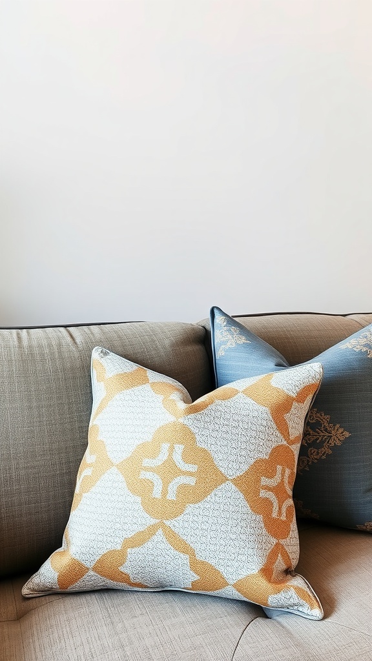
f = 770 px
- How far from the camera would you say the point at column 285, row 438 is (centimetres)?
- around 122.4 cm
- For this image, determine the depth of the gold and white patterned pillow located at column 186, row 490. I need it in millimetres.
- around 1164 mm
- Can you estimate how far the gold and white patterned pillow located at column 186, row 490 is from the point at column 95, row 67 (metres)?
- around 1.011 m
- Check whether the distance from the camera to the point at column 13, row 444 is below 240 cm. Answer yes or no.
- yes
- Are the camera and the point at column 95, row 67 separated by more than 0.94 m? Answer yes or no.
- yes
